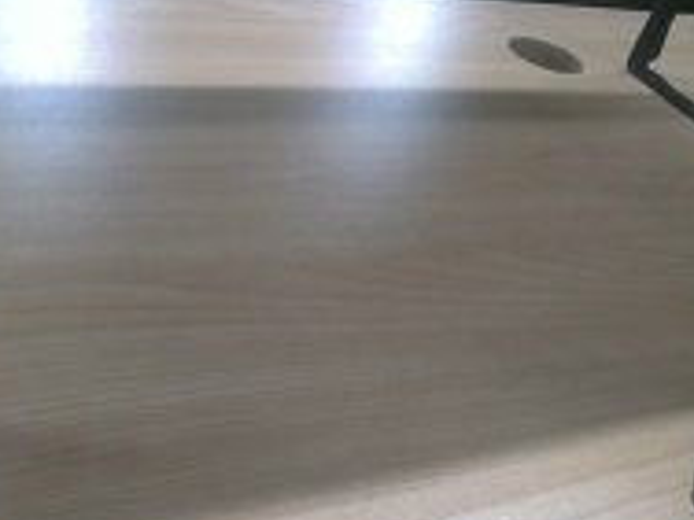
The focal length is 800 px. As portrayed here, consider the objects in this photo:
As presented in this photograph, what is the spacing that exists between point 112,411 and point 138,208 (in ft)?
0.32

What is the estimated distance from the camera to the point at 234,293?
0.26 m

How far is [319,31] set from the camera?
463 mm

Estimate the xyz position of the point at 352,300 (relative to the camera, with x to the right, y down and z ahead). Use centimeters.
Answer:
(0.1, 1.4, 27.3)

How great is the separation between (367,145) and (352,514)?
0.20 m

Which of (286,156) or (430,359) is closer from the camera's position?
(430,359)

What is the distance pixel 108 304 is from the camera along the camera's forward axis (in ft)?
0.79

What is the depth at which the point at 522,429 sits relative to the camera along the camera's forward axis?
24.5 centimetres

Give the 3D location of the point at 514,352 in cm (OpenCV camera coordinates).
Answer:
(5.5, 3.1, 27.3)

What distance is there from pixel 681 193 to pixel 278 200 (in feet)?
0.69

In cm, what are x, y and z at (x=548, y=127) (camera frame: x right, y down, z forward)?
(10.2, -6.8, 43.1)

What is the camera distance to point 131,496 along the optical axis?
0.619ft

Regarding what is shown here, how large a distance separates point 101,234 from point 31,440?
92mm

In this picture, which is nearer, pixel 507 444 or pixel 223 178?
pixel 507 444

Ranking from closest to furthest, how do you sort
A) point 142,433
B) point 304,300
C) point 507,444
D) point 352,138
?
point 142,433 → point 507,444 → point 304,300 → point 352,138

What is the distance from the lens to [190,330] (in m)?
0.24

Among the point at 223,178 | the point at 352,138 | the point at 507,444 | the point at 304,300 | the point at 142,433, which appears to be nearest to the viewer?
the point at 142,433

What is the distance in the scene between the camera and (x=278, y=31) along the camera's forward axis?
449mm

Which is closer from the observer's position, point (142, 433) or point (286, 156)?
point (142, 433)

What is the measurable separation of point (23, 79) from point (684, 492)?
29.5 centimetres

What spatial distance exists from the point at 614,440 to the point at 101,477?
6.10 inches

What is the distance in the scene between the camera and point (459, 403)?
9.69 inches

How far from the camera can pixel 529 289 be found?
30.6 centimetres
